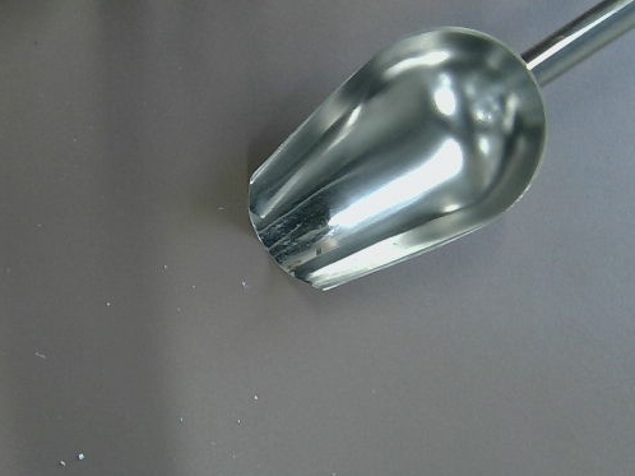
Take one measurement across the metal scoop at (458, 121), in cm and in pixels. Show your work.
Physical size ≈ 9.4 cm
Opposite edges: (410, 36), (508, 207)
Size in pixels = √((508 − 410)² + (207 − 36)²) = 197 px
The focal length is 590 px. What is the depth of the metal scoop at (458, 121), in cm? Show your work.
Depth = focal length × physical size / size in pixels = 590 × 9.4 / 197 = 28.2 cm
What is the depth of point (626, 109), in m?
0.32
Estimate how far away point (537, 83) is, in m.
0.27
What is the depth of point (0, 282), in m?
0.32
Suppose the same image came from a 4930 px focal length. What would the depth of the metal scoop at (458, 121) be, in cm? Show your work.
Depth = focal length × physical size / size in pixels = 4930 × 9.4 / 197 = 235.2 cm
